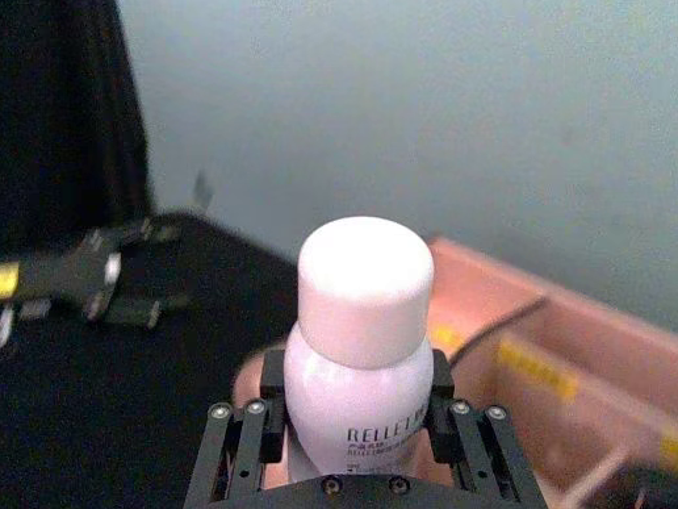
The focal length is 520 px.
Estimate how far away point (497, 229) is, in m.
0.456
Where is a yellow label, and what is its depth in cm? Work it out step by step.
Position in the image: (563, 383)
Opposite edges: (500, 347), (575, 392)
Size in the image = sqrt((575 - 500)**2 + (392 - 347)**2) = 87 px
Actual size ~ 4.7 cm
Depth = focal length * actual size / size in the image = 520 * 4.7 / 87 = 28.1 cm
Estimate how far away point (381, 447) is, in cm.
12.8
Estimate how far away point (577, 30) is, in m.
0.361
